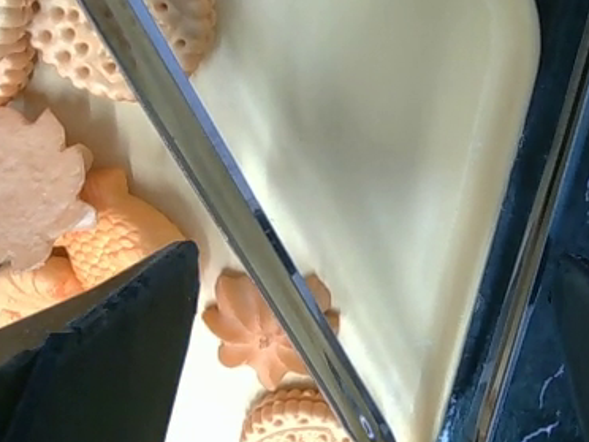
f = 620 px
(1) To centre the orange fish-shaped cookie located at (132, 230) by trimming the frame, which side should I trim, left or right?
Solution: right
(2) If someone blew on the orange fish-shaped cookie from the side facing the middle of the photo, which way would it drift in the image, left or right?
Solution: left
